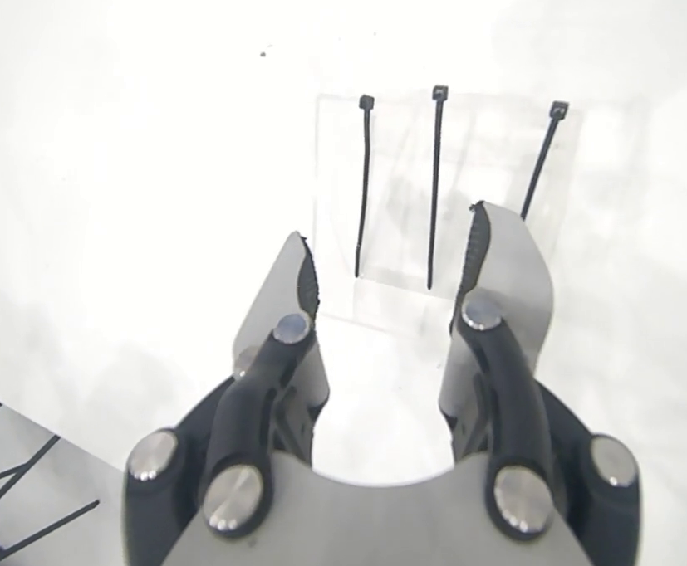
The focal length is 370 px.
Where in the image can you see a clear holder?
[489, 150]

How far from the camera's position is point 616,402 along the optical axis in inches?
5.90

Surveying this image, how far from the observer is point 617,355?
14.3cm

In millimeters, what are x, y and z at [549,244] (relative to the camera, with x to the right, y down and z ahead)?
(87, -16, 142)

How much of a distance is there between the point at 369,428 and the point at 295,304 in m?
0.163

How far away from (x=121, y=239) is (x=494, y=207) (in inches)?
10.98

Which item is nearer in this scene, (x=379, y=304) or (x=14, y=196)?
(x=379, y=304)

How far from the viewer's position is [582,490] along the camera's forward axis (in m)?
0.063

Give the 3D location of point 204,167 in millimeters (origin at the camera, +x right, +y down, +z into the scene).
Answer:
(-79, -70, 230)

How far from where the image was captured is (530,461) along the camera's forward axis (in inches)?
2.46

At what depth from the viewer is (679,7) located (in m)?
0.090

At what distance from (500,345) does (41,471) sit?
128.52 inches

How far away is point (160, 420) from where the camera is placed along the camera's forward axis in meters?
0.360

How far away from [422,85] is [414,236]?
0.224 ft

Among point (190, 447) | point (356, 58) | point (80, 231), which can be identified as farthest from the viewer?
point (80, 231)

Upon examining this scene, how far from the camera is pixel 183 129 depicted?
0.227 m

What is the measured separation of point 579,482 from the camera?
0.210 feet

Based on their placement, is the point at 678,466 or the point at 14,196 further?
the point at 14,196
